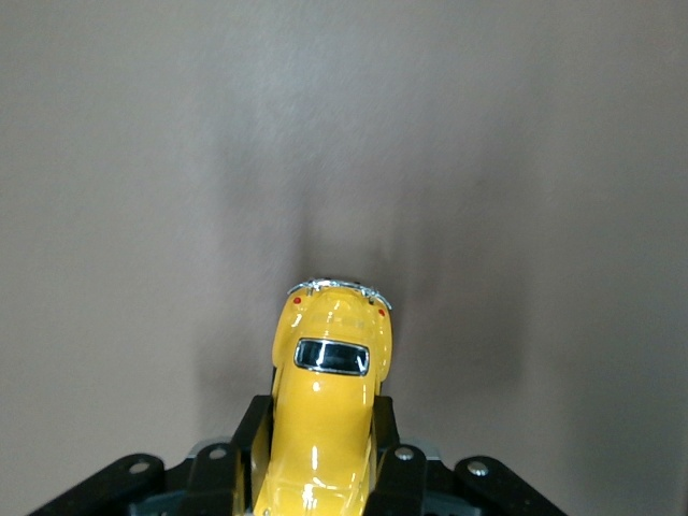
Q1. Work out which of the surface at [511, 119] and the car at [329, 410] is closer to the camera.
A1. the car at [329, 410]

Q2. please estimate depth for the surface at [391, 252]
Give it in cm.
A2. 17.1 cm

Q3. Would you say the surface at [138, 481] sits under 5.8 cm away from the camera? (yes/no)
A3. no

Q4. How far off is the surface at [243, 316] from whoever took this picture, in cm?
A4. 17.4 cm

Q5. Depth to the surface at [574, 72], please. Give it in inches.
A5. 6.4 in

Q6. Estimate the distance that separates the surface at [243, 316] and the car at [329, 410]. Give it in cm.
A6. 5.6 cm

